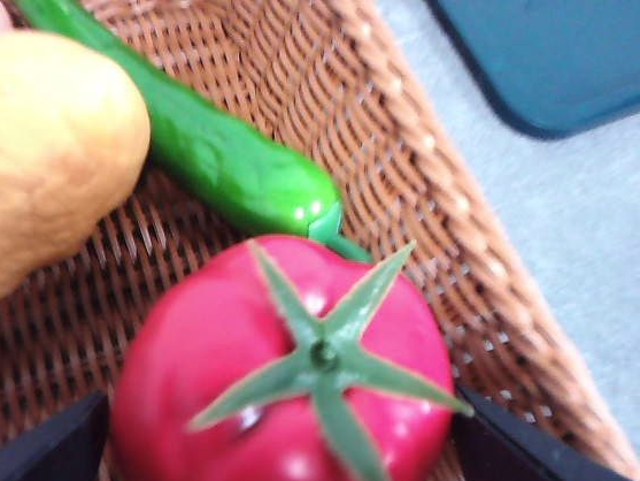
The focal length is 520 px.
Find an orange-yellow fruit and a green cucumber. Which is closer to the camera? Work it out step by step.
Orange-yellow fruit: at (8, 161), depth ≈ 14.0 cm
Green cucumber: at (215, 157), depth ≈ 17.5 cm
Comparison: 14.0 < 17.5
Closer: orange-yellow fruit
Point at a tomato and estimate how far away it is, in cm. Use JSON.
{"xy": [279, 403], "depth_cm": 9.9}
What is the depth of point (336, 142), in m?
0.178
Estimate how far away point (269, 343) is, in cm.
10.5
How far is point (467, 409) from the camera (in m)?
0.108
